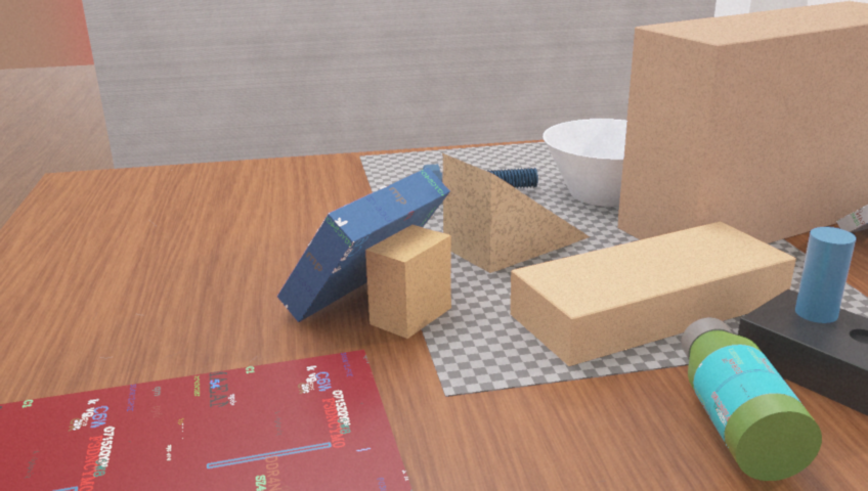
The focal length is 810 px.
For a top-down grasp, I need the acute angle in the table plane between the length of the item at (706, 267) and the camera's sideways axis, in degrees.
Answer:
25
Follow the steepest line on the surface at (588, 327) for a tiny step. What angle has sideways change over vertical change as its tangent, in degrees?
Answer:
0
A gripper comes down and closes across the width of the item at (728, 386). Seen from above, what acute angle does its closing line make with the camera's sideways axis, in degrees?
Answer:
3
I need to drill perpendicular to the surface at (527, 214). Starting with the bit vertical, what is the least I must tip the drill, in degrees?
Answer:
90
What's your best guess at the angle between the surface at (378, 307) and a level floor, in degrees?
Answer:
90
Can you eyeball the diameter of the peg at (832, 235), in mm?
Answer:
24
